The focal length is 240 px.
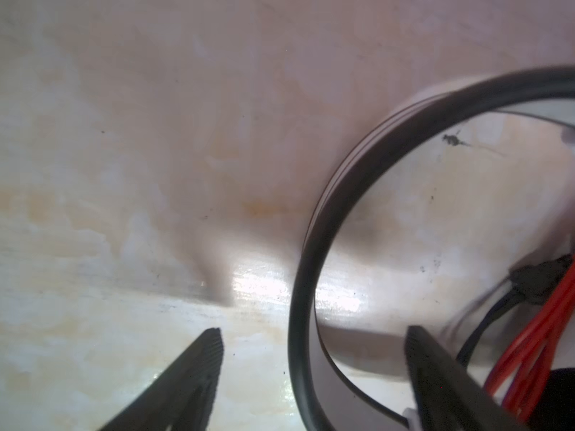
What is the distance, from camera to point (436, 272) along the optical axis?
0.379 feet

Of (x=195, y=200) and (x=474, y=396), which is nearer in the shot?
(x=474, y=396)

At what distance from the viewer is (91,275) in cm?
10.7

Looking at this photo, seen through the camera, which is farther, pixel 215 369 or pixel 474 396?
pixel 215 369

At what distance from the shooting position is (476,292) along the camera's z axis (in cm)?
12.1

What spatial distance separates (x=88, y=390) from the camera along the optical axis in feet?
0.414

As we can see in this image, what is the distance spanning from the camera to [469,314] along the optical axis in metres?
0.126

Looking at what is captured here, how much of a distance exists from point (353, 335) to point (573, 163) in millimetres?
132

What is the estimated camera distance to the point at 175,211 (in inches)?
3.92

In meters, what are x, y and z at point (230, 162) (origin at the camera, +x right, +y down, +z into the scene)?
(-0.021, -0.019, 0.094)

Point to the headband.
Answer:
[299, 299]

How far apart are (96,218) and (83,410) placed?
9.4cm

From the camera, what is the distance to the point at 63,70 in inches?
3.25

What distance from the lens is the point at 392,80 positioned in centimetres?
8.6

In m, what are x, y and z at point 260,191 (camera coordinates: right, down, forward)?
(-0.010, -0.009, 0.098)

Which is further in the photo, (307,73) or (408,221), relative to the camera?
(408,221)

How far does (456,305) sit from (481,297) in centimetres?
1.4

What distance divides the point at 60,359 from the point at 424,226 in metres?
0.171
